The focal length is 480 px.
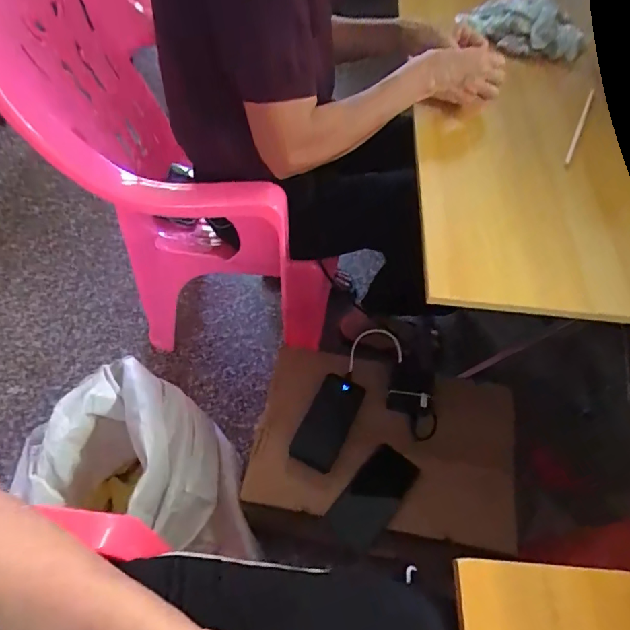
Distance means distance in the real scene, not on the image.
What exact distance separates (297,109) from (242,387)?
622 mm

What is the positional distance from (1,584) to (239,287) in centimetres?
88.1

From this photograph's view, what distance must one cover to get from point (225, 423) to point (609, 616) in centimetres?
72.9

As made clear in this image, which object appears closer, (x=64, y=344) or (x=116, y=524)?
(x=116, y=524)

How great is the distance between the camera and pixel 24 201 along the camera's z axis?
1311 mm

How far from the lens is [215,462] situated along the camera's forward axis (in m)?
0.756

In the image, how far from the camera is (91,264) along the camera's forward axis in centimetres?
120.4

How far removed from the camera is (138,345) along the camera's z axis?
1084 mm

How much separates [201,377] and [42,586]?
0.716 meters

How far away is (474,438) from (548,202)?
1.250ft

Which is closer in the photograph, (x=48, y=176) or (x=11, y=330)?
(x=11, y=330)

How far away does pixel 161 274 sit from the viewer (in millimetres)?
897

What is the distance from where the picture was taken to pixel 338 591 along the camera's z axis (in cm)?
70.7

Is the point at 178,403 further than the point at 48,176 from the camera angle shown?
No

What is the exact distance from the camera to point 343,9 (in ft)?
2.491

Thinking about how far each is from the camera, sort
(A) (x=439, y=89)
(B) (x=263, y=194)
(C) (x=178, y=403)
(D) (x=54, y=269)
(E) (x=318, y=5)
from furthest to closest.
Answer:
(D) (x=54, y=269), (C) (x=178, y=403), (A) (x=439, y=89), (B) (x=263, y=194), (E) (x=318, y=5)

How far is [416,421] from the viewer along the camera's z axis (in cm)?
79.1

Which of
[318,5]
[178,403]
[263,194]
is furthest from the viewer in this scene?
[178,403]

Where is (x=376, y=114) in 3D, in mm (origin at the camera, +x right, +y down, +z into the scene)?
(80, -262, 622)

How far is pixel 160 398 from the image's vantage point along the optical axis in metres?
0.746

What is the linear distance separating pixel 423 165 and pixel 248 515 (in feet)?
1.889

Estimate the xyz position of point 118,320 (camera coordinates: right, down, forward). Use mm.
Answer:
(-449, 12, 1090)

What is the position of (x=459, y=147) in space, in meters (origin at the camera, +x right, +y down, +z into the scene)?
(0.202, -0.235, 0.666)
